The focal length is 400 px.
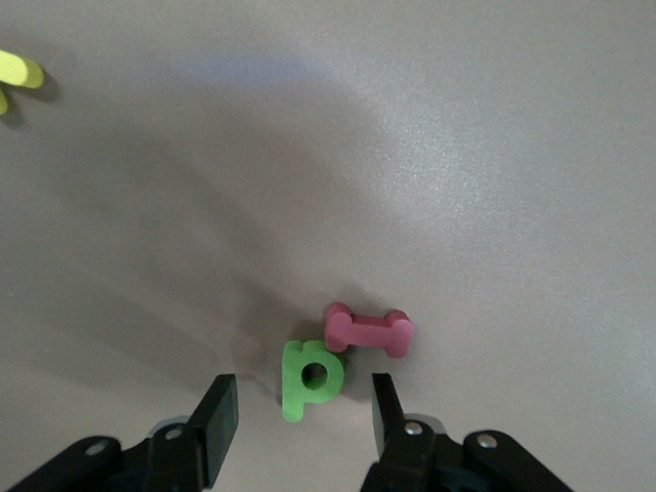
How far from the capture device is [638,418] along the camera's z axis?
6.78 inches

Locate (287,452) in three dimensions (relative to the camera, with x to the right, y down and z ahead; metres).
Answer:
(-0.018, 0.088, 0.170)

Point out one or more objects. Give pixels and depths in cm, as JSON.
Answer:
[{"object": "small green foam letter", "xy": [311, 380], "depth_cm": 15.9}, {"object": "pink letter", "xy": [369, 329], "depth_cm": 14.8}]

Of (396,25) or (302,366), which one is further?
(302,366)

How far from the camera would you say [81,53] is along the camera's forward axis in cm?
12.6

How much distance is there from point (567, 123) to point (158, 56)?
0.463ft

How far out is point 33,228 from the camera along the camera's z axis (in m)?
0.14

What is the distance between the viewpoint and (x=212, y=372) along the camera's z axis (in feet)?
0.52

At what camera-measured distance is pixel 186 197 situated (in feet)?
0.46

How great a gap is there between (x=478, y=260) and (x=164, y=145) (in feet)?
0.40

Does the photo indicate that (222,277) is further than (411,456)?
Yes

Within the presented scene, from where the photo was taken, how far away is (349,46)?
5.10 inches

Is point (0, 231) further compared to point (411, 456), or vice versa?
point (0, 231)

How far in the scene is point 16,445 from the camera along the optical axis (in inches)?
6.43

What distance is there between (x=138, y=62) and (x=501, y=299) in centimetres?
15.5

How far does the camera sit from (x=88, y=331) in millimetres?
152

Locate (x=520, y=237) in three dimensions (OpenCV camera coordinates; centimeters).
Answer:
(7.1, -0.4, 14.9)
